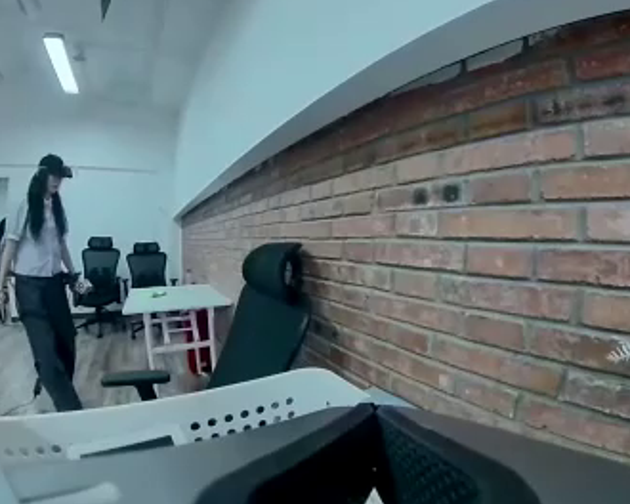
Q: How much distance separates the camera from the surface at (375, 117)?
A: 25.3 inches
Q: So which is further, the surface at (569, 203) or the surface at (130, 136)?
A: the surface at (130, 136)
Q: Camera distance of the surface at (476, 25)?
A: 12.0 inches
